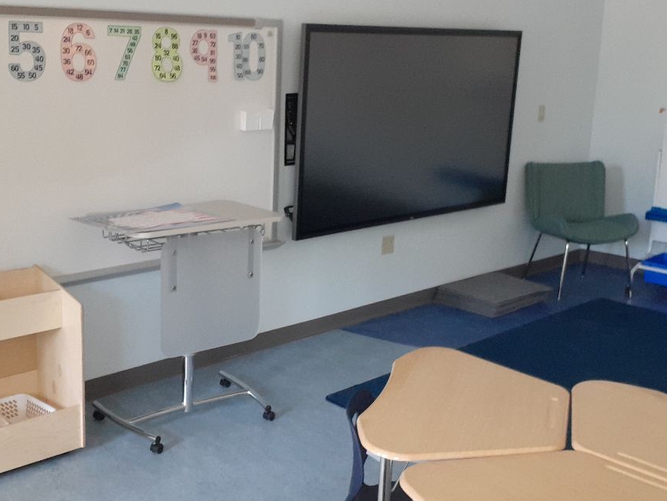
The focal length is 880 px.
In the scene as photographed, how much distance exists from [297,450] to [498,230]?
2964 mm

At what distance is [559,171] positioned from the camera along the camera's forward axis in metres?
6.29

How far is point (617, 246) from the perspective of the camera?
22.7 feet

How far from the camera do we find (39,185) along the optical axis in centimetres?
356

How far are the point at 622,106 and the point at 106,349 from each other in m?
4.44

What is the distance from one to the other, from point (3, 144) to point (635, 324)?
385 cm

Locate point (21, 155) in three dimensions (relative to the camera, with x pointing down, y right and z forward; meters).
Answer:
(-0.38, -1.25, 3.47)

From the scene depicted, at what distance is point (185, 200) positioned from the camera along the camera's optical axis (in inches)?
162

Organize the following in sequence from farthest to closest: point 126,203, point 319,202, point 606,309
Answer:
point 606,309 > point 319,202 > point 126,203

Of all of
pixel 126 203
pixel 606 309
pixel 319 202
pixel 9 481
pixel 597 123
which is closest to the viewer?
pixel 9 481

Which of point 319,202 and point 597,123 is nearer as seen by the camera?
point 319,202

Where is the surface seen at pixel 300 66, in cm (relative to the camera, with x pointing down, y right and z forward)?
(-93, -17, 442)

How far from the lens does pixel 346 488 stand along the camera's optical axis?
11.0ft

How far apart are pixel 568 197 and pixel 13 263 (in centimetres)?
410

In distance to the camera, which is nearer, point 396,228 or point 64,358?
point 64,358

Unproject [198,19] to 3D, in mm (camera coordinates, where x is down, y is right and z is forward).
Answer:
(-1041, -611, 3928)

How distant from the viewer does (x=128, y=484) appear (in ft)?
10.8

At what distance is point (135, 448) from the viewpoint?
11.7ft

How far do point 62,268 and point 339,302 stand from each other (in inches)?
72.0

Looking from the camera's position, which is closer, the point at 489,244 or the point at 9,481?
the point at 9,481

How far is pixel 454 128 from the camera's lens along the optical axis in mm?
5313

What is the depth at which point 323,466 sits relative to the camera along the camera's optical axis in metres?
3.52

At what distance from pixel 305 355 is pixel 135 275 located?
1.08 metres
